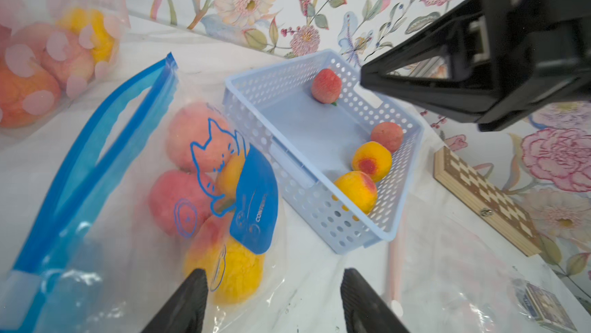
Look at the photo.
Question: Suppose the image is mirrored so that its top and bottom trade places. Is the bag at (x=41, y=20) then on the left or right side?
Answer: Left.

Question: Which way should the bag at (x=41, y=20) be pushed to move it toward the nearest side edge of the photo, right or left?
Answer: Left.

